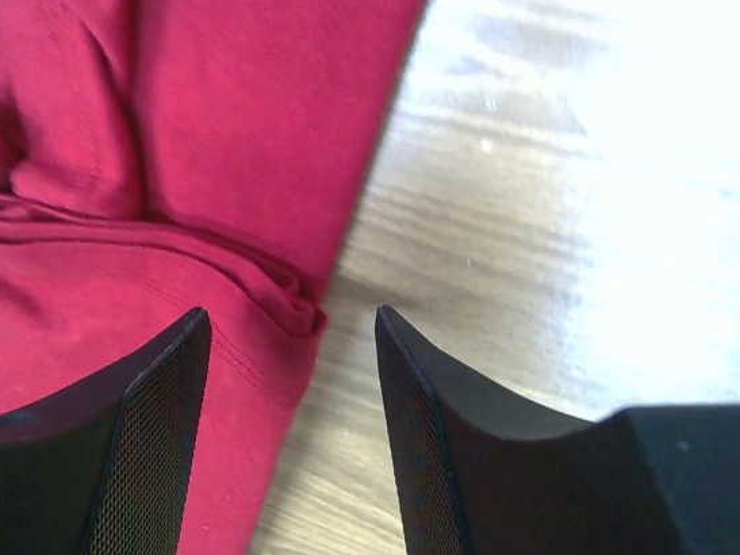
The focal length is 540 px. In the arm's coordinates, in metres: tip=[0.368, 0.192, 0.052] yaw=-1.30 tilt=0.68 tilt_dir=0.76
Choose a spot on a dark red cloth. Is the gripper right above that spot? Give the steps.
Dark red cloth: at (127, 114)
Spot straight below the gripper: (328, 283)
Error right in the picture ~ -0.069 m
Error up in the picture ~ 0.054 m
Picture right, in the arm's axes = (cos(yaw), sin(yaw)) = (cos(-1.30), sin(-1.30)) = (0.267, -0.964)
Picture up, in the arm's axes = (-sin(yaw), cos(yaw)) = (0.964, 0.267)
Move = error right * picture right + error up * picture up = -0.069 * (0.267, -0.964) + 0.054 * (0.964, 0.267) = (0.034, 0.081) m
Goal = tip + move = (0.368, 0.192) + (0.034, 0.081) = (0.402, 0.273) m
Distance to move = sqrt(0.034**2 + 0.081**2) = 0.088 m
Lined up (within 0.02 m)? 0.088 >= 0.02, so no
